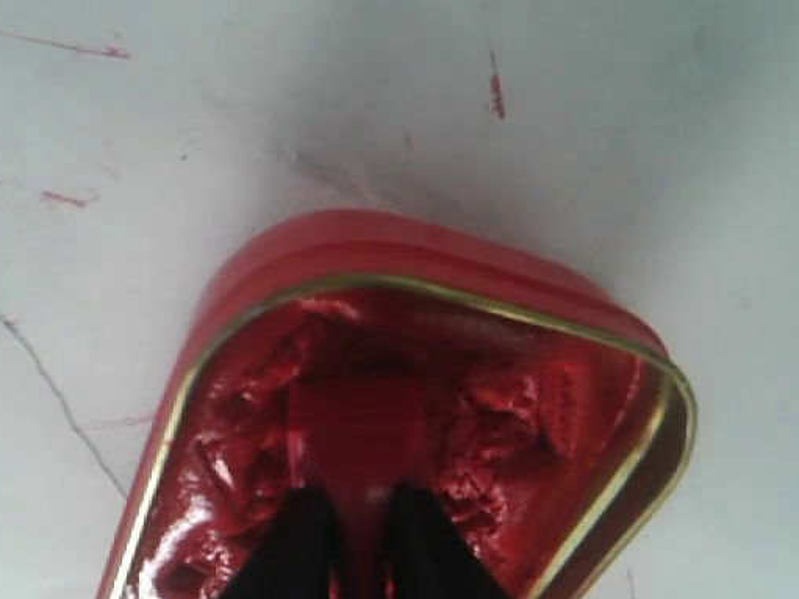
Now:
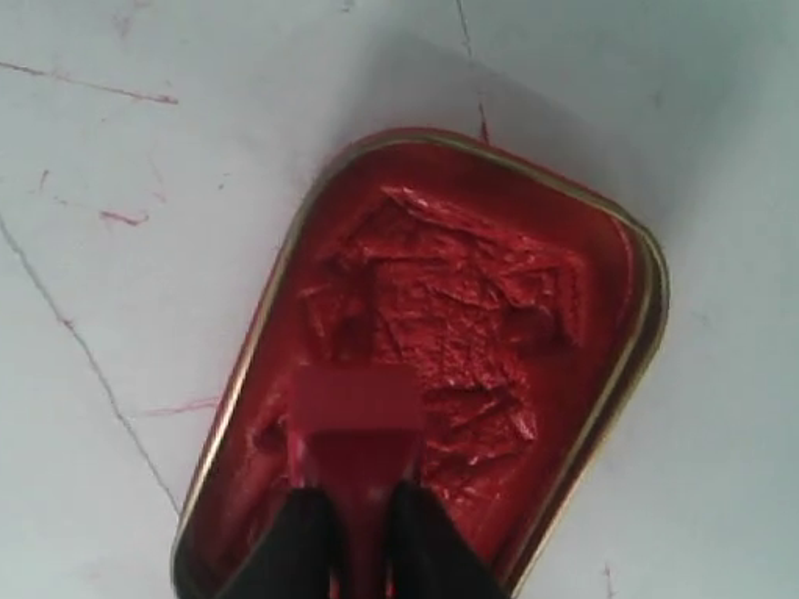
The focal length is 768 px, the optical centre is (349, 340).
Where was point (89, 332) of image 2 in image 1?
[36, 332]
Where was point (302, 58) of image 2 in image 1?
[273, 2]
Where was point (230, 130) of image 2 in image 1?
[191, 91]
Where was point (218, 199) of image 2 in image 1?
[179, 173]
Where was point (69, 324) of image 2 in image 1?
[11, 324]
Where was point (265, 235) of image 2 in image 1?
[236, 214]
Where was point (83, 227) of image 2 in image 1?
[21, 210]
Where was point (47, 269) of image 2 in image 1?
out of view
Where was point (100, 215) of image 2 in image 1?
[42, 195]
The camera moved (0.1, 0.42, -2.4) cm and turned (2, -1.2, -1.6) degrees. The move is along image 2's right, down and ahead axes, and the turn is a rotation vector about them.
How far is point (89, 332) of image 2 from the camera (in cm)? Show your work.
In image 1: (36, 332)
Lens distortion: small
Without the rotation = (36, 332) rotated by (-2, 1.2, 1.6) degrees = (55, 350)
Shift in x = 55 - 89 = -34 px
Pixels from centre = 55 - 349 = -294 px
Depth = (focal length · move right - pixels from centre · move ahead) / shift = (768 · 0.1 - (-294) · (-2.4)) / (-34) = (76.8 - 705.6) / (-34) = -628.8 / (-34) = 18.5 cm
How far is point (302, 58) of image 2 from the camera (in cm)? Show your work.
In image 1: (273, 2)
Lens distortion: small
Without the rotation = (273, 2) rotated by (-2, 1.2, 1.6) degrees = (299, 32)
Shift in y = 32 - 58 = -26 px
Pixels from centre = 32 - 340 = -308 px
Depth = (focal length · move down - pixels from centre · move ahead) / shift = (768 · 0.42 - (-308) · (-2.4)) / (-26) = (322.56 - 739.2) / (-26) = -416.64 / (-26) = 16.0 cm
